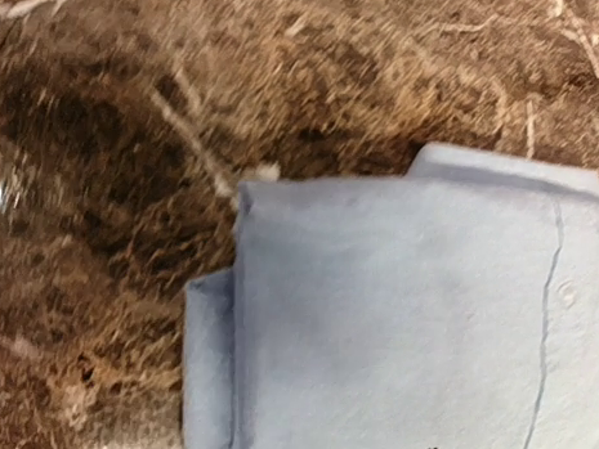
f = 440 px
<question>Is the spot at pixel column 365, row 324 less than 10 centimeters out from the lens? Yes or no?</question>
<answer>No</answer>
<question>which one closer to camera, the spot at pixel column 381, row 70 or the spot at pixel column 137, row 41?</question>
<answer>The spot at pixel column 137, row 41</answer>
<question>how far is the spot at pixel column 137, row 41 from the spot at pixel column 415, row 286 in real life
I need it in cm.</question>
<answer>12.2 centimeters</answer>
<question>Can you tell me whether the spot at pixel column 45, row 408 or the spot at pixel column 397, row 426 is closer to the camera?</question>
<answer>The spot at pixel column 45, row 408</answer>
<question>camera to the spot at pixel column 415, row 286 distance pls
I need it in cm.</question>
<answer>14.1 centimeters</answer>
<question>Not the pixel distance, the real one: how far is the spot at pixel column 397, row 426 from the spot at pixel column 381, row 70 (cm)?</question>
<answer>13.2 centimeters</answer>
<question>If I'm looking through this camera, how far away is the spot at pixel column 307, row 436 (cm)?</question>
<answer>12.9 centimeters</answer>
